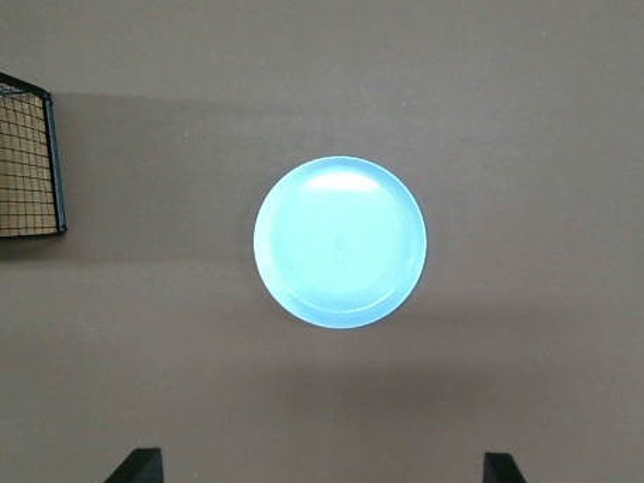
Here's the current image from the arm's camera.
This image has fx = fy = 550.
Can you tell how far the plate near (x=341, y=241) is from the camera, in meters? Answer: 0.598 meters.
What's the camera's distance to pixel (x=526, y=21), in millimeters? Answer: 565 millimeters.
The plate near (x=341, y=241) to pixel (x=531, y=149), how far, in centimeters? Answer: 22.7 centimeters.
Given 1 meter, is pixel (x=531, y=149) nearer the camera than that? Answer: Yes.
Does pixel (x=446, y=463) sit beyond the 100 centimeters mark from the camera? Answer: No.
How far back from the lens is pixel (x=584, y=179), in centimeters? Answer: 57.1 centimeters.
